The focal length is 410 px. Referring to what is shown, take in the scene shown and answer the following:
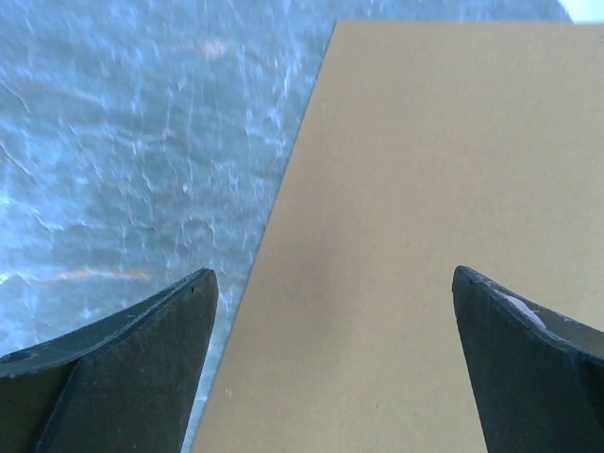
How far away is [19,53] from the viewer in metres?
0.247

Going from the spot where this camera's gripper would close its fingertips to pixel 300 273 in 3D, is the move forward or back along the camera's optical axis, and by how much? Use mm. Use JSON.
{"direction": "forward", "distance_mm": 146}

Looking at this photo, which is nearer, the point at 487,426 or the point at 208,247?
the point at 487,426

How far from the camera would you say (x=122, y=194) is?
0.272m

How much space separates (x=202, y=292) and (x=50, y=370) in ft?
0.220

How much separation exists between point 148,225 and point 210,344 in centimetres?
9.6

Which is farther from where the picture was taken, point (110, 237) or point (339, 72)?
point (339, 72)

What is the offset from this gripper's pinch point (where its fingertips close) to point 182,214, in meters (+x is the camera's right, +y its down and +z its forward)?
(-0.093, -0.027, 0.142)

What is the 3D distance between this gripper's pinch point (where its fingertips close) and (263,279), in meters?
0.168

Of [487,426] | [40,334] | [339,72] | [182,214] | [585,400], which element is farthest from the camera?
[339,72]

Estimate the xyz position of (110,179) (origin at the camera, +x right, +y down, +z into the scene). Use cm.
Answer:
(-12.0, -3.0, 26.9)

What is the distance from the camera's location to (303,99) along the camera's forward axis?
0.340 meters

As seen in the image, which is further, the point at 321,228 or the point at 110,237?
the point at 321,228

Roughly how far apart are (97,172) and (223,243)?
0.092m

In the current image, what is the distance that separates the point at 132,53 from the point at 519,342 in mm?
283

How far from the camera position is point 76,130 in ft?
0.854

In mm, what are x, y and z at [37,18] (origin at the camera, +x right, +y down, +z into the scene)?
(-153, -121, 251)

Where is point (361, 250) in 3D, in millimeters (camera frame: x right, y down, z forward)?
(41, 16, 271)

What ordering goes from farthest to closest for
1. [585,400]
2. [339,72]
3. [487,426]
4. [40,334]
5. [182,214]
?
[339,72] → [182,214] → [40,334] → [487,426] → [585,400]

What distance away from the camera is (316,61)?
1.136ft

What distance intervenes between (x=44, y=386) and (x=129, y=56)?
260mm

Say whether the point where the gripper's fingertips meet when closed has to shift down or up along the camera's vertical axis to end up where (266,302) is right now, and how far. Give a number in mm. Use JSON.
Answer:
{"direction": "down", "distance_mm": 37}

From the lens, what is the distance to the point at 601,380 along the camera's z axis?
2.41 inches

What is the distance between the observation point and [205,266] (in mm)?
298

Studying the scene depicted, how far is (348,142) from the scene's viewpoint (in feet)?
1.021

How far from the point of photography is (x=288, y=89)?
1.089ft

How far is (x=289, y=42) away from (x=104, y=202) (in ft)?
0.615
